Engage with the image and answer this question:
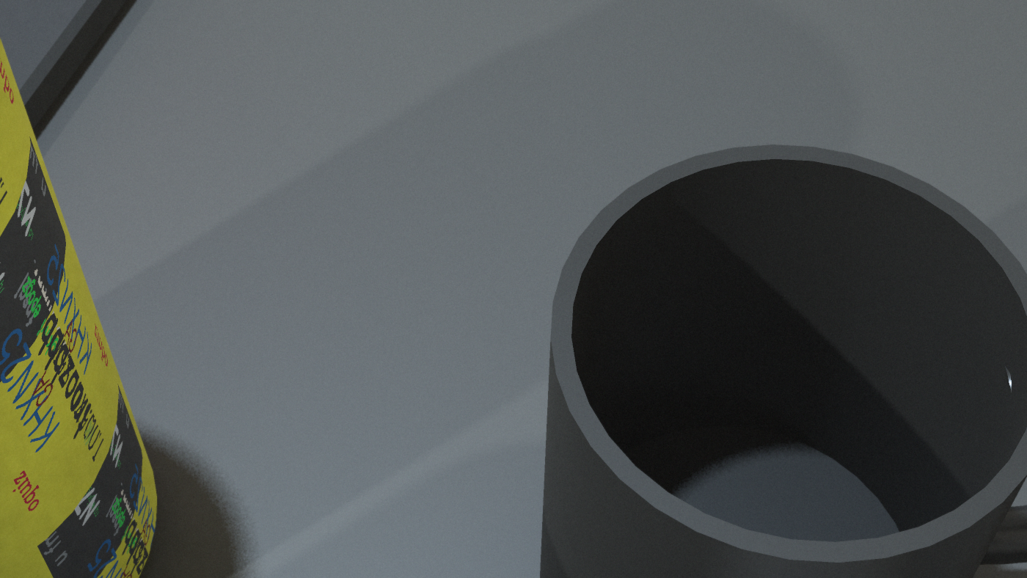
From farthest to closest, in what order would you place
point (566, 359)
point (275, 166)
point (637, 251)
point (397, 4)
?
point (397, 4)
point (275, 166)
point (637, 251)
point (566, 359)

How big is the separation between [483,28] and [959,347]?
0.167 metres

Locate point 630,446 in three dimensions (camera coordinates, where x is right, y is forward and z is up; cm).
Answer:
(2.3, 30.8, -3.0)

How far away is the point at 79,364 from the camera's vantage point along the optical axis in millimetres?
244

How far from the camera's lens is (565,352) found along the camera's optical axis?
22.7 centimetres

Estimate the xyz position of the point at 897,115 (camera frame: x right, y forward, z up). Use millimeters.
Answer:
(89, 367, 40)

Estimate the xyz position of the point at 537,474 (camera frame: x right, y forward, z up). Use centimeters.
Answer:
(0.5, 31.1, -3.6)

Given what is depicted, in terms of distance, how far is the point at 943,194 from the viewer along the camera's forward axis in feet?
0.802

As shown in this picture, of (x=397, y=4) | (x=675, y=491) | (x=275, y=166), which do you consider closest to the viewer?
(x=675, y=491)

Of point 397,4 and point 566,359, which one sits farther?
point 397,4

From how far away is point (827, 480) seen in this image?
0.306m

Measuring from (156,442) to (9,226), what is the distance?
0.360 feet

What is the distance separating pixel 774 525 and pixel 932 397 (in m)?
0.046

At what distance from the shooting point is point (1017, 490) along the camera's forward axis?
8.55 inches

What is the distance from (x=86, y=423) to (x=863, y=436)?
14.0 cm

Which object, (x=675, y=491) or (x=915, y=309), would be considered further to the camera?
(x=675, y=491)

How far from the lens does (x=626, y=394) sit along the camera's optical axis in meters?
0.290

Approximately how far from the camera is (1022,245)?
1.132 feet

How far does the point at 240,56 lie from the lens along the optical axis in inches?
14.85

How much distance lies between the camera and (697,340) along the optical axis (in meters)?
0.287

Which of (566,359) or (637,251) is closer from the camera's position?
(566,359)

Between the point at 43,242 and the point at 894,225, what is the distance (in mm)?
130

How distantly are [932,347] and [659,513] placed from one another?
7.4 centimetres
